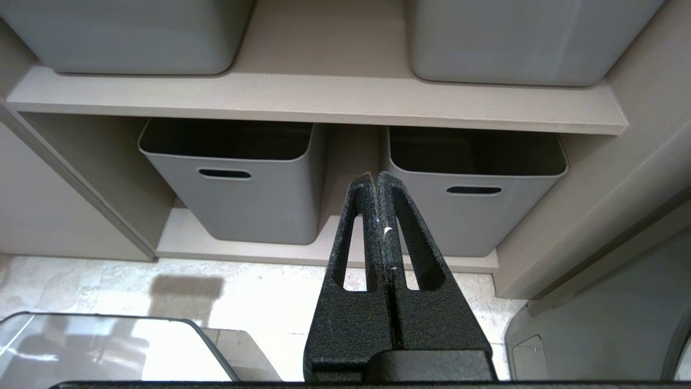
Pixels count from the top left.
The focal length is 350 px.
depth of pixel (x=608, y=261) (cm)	43
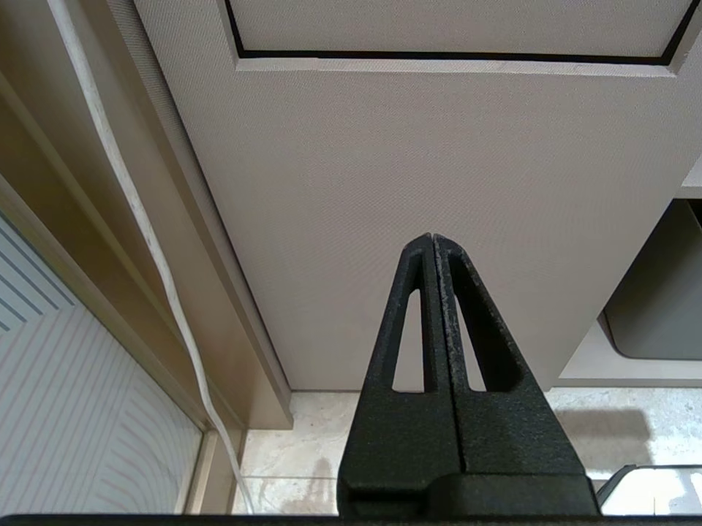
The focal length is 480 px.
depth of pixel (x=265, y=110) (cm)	34
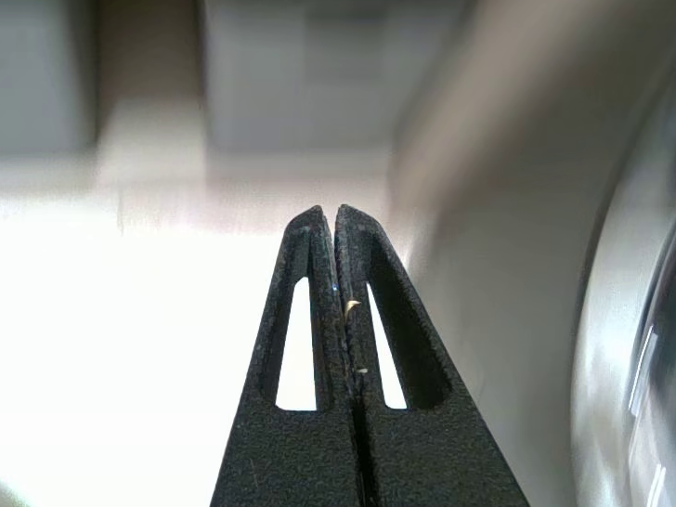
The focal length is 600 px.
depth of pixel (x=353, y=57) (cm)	55
